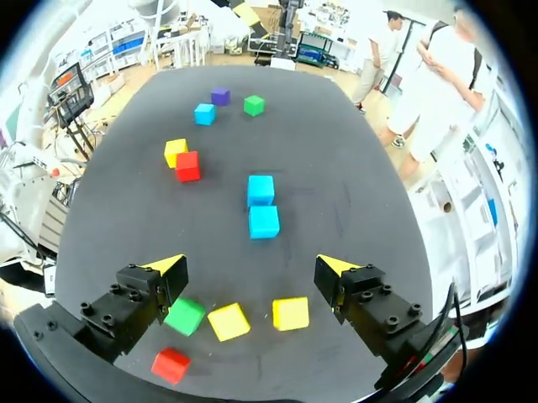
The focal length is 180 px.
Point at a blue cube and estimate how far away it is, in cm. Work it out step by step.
Pixel: (264, 226)
Endpoints: (249, 222), (278, 222)
Size in the image = 278 - 249 = 29 px
Physical size ≈ 3.2 cm
Distance = focal length × physical size / size in the image = 180 × 3.2 / 29 = 19.9 cm
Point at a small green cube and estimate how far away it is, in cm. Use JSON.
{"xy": [186, 315], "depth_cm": 13.0}
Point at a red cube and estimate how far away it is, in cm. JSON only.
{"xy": [187, 161], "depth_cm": 22.3}
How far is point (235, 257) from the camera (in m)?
0.196
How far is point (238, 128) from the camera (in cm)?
31.0
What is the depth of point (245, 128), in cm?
31.3
